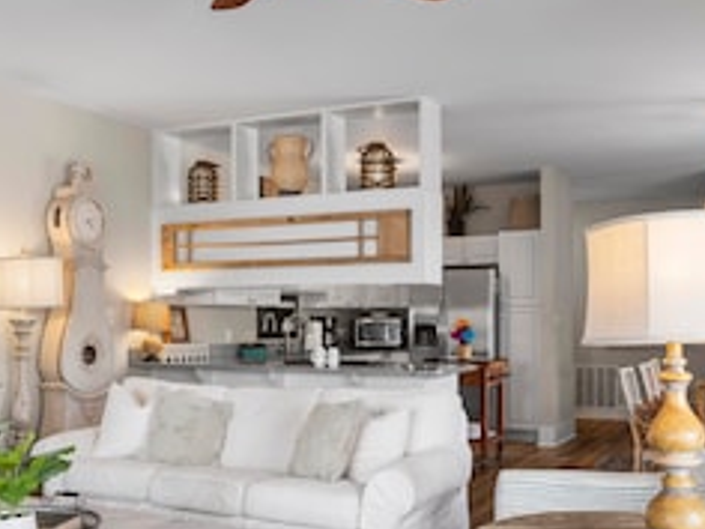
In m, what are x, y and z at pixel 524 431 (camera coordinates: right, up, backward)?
(1.60, -1.57, -7.87)

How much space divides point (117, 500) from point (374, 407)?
1.25 m

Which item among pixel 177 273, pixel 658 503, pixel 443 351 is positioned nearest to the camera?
pixel 658 503

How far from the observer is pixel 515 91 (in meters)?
5.29

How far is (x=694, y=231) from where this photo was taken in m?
1.81

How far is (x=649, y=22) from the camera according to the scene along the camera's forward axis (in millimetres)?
4123

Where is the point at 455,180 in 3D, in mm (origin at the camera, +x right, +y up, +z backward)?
(1019, 804, -8487)

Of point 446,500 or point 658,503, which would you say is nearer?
point 658,503

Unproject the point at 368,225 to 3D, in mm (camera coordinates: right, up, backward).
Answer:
(107, 235, -5495)

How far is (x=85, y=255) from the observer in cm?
538

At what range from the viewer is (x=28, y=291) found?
486 cm

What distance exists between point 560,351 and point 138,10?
17.9 ft

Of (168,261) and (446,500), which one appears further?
(168,261)

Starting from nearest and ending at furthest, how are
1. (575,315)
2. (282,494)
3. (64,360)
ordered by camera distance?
1. (282,494)
2. (64,360)
3. (575,315)

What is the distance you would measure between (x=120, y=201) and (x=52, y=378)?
1.50m

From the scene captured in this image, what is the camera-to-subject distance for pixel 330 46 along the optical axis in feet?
14.6

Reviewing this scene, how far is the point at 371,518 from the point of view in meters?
3.29

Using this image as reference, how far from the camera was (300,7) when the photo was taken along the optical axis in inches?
154

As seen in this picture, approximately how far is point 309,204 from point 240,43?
58.2 inches

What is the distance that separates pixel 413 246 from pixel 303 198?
85 centimetres

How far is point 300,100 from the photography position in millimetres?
5504

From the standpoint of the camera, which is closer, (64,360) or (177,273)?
(64,360)

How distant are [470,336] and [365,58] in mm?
3807
